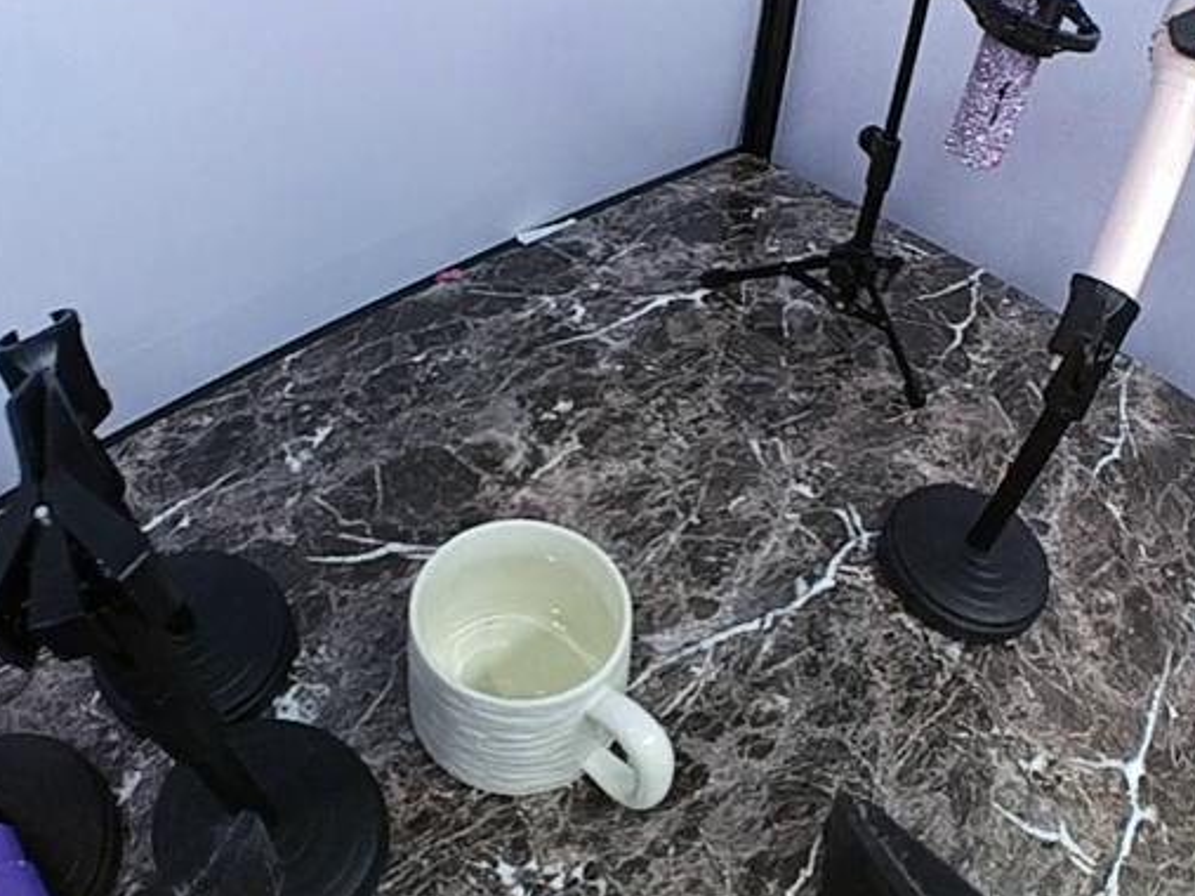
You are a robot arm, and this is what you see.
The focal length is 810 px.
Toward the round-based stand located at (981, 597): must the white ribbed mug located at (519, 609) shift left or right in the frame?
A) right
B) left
A) right
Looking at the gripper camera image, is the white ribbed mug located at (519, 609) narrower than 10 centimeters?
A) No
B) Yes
B) Yes
